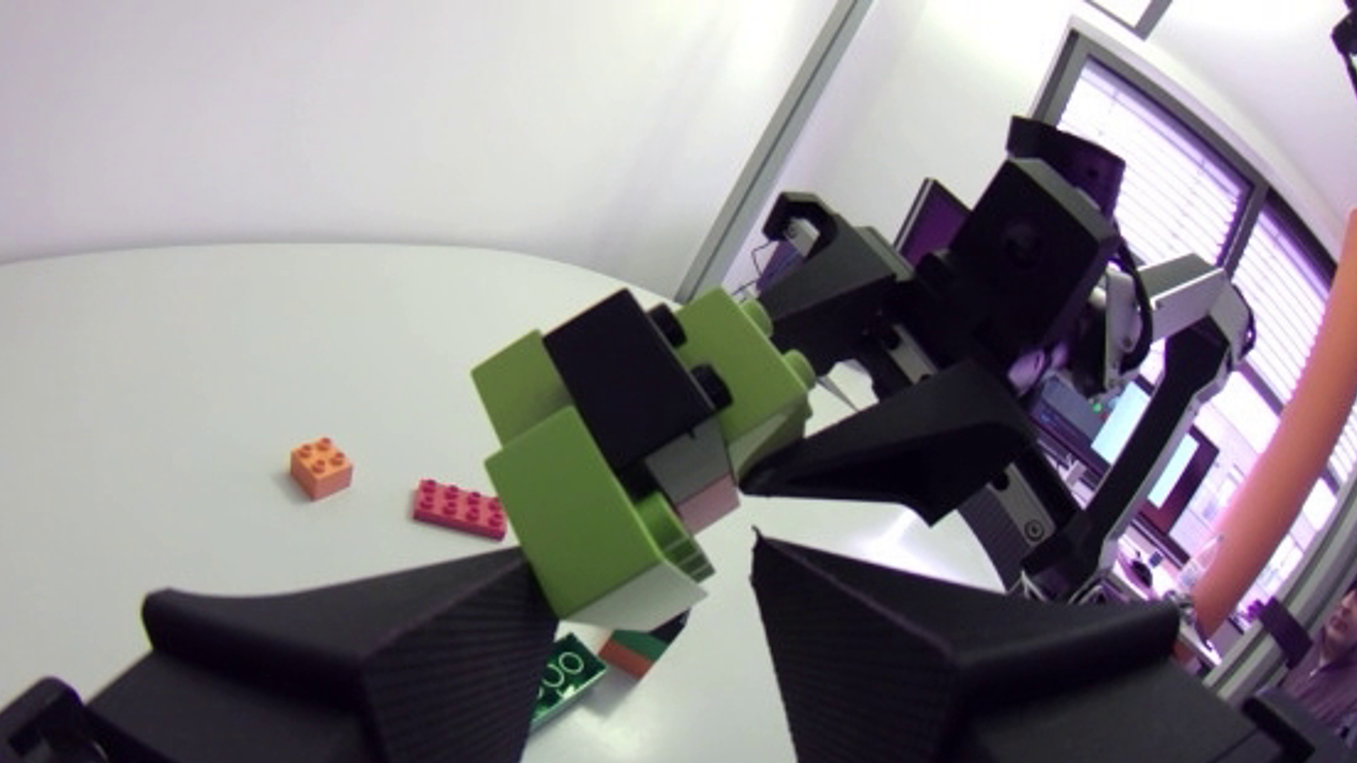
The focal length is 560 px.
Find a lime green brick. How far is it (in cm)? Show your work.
Location: (594, 537)
Opposite edges: (545, 418), (626, 579)
Apparent size = sqrt((626 - 545)^2 + (579 - 418)^2) = 180 px
Actual size ≈ 2.9 cm
Depth = focal length * actual size / apparent size = 560 * 2.9 / 180 = 9.0 cm
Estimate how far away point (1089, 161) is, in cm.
15.6
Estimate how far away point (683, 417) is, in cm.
8.8
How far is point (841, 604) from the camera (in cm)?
8.3
